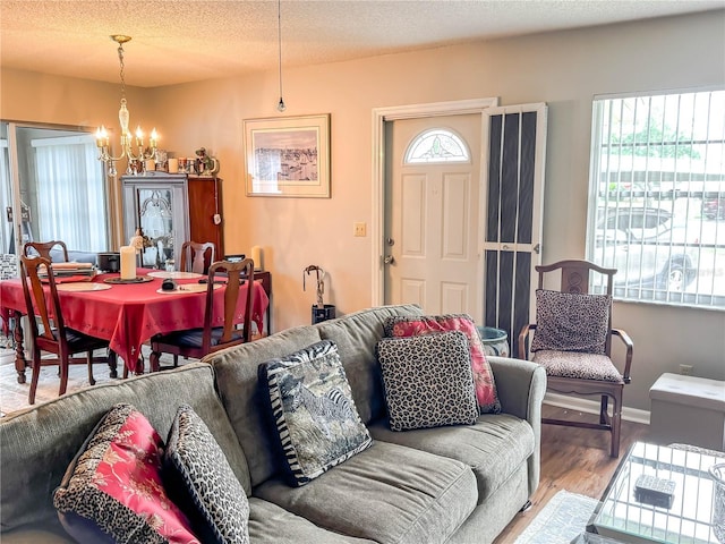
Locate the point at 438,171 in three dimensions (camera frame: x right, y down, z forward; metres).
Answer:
(0.56, -0.74, 4.30)

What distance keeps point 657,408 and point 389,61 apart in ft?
9.77

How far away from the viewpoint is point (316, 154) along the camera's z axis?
4855 millimetres

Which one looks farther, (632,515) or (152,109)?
(152,109)

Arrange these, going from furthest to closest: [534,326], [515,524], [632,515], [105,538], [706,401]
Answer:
[534,326]
[706,401]
[515,524]
[632,515]
[105,538]

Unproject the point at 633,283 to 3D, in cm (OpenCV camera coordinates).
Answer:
(171, 7, 366)

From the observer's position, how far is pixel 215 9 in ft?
10.8

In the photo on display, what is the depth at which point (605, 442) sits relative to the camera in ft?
10.9

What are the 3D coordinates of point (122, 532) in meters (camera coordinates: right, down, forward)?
(-0.49, 0.53, 1.19)

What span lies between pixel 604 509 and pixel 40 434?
63.9 inches

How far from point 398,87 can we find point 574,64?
4.22ft

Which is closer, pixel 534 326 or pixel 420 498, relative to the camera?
pixel 420 498

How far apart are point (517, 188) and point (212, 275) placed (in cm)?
203

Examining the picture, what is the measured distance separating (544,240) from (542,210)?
0.71ft

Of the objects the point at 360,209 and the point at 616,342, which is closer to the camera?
the point at 616,342

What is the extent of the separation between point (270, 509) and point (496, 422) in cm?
108

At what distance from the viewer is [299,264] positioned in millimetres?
5117

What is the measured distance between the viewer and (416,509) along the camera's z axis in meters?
1.75

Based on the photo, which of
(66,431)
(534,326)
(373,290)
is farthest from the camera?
(373,290)

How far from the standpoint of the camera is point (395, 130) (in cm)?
448

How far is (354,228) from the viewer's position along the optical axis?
4.74 meters

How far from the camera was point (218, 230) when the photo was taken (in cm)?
554

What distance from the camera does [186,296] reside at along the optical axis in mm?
3496
